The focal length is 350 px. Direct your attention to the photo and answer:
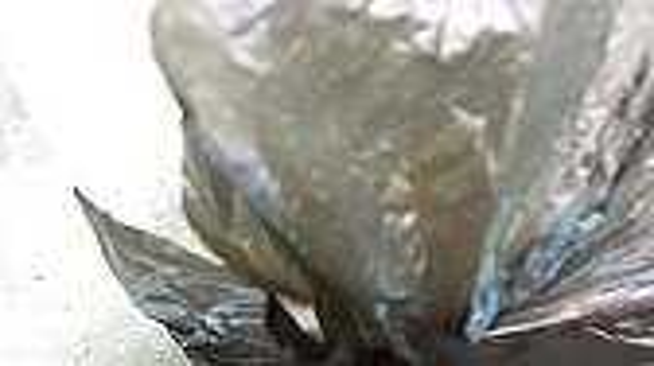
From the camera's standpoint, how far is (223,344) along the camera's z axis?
0.503 ft

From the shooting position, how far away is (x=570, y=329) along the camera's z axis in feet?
0.444

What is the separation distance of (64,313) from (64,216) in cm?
5.8

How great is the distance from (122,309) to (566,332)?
233mm

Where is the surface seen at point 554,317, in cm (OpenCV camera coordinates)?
(8.8, 5.2, 13.6)

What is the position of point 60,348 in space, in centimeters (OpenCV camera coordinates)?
(-15.7, 9.7, 20.7)

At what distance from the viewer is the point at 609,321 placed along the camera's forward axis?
0.138 m

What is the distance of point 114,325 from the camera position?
21.7cm

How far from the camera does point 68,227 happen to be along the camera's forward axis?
204 mm

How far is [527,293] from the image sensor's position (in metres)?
0.131

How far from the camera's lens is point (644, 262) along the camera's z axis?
5.38 inches

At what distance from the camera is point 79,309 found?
21.0 cm
